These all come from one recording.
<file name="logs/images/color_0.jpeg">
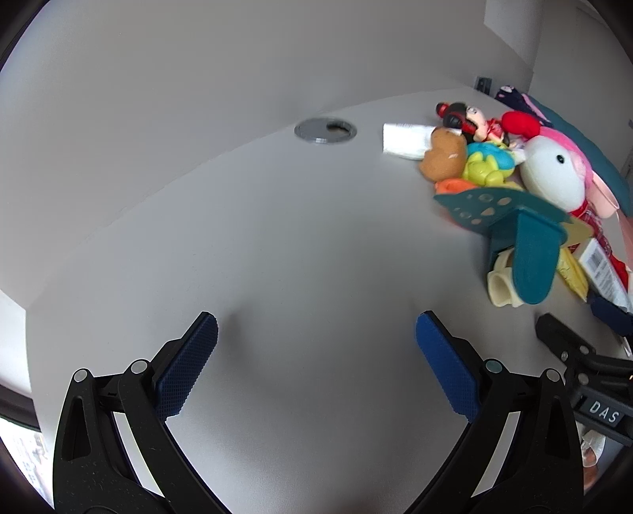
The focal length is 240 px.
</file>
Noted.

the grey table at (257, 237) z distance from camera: 14.9 cm
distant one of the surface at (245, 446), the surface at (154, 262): the surface at (154, 262)
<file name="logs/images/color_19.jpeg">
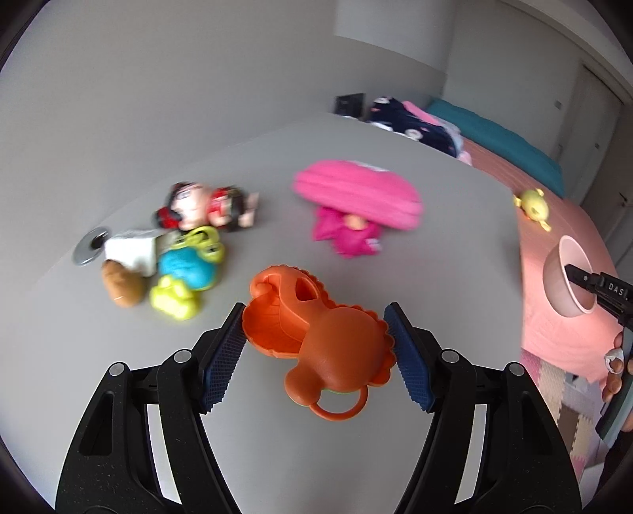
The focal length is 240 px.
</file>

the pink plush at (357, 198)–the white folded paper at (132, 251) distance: 20.3 cm
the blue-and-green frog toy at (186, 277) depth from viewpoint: 16.5 cm
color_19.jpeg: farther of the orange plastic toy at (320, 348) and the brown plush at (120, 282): the brown plush
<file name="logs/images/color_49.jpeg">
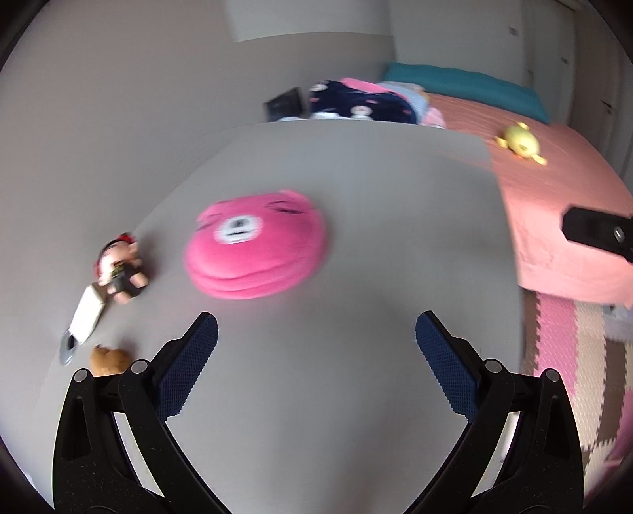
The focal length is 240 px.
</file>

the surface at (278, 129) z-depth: 44.6 cm
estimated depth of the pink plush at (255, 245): 17.6 cm
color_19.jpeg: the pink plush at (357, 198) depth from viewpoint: 18.9 cm
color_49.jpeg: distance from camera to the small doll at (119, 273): 18.7 cm
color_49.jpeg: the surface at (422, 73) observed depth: 134.0 cm
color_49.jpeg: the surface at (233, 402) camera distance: 14.1 cm
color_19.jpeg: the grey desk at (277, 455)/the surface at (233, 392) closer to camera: the grey desk at (277, 455)
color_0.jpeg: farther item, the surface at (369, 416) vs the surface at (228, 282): the surface at (228, 282)
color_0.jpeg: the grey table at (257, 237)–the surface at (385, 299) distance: 8.4 cm
